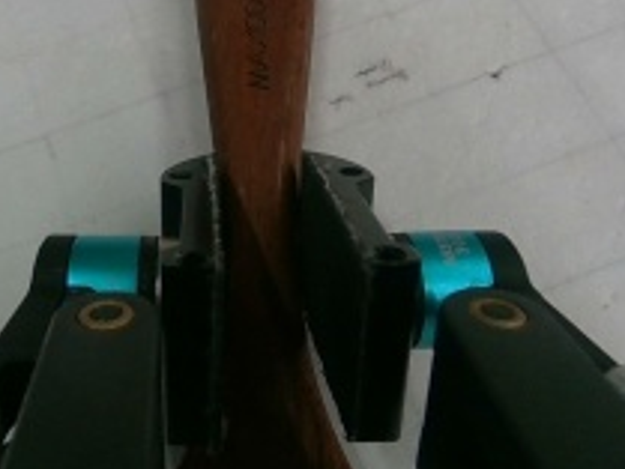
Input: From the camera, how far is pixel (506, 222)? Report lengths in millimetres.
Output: 117 mm
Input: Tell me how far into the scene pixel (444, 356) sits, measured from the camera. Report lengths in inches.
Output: 2.7 in
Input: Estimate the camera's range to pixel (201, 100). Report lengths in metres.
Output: 0.121 m
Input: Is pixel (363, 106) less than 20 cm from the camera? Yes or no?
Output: Yes
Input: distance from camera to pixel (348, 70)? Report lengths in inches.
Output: 4.9 in
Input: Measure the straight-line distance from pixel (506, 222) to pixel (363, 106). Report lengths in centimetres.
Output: 3.2 cm
